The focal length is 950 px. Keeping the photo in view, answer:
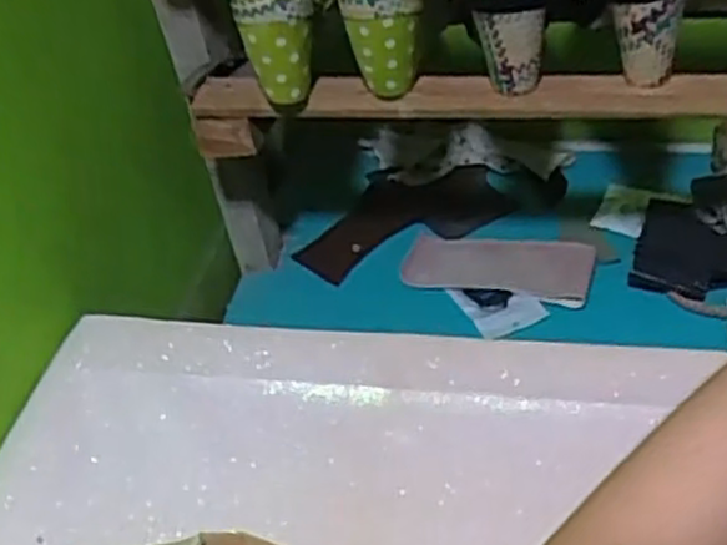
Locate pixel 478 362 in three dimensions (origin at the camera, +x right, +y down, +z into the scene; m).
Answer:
(0.082, 0.064, 0.673)

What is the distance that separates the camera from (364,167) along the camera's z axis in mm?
1112

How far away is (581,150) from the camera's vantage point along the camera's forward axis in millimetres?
1085

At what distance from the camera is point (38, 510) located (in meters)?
0.63

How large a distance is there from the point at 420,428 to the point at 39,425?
0.27 metres

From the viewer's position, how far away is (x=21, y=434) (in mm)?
671

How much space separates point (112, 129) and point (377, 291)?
286mm

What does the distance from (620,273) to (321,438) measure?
40.0 centimetres

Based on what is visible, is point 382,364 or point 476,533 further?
point 382,364

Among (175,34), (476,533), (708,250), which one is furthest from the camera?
(708,250)

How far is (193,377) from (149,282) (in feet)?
0.79

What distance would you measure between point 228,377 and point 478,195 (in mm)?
449

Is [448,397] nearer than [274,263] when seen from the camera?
Yes

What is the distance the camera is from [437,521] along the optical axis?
0.59m

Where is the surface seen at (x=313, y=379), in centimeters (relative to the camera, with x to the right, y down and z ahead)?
(-3.5, 7.7, 68.0)

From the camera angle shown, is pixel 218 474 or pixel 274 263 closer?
pixel 218 474

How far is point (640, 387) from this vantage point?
2.080 ft

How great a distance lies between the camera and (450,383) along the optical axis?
66.2 centimetres

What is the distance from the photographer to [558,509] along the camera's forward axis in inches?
23.18

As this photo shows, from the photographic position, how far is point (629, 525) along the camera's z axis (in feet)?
1.22

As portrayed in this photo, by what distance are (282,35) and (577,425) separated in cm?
34.7

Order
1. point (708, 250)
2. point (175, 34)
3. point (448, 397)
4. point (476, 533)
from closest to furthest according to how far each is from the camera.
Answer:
point (476, 533) < point (448, 397) < point (175, 34) < point (708, 250)

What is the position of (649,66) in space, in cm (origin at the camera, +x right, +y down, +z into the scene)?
(20.9, -15.0, 69.5)
